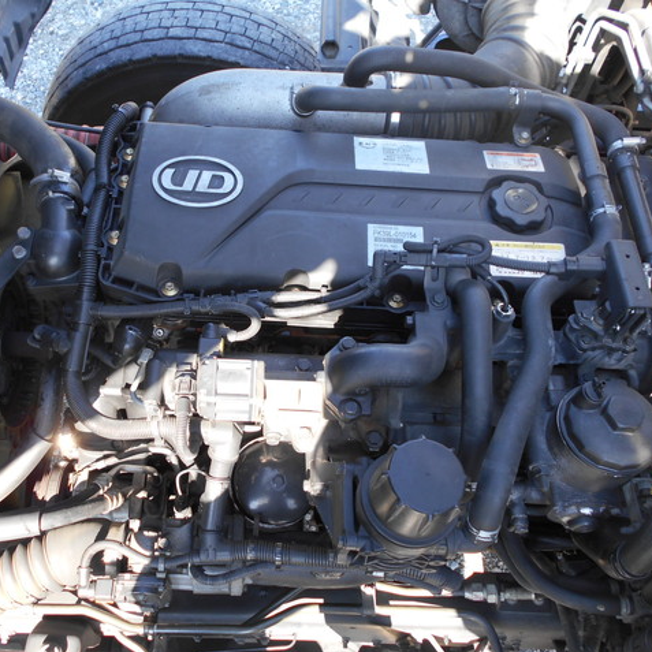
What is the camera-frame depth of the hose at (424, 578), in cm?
110.2
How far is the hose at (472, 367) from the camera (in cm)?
98.1
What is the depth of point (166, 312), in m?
0.968
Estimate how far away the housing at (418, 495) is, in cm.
101.2
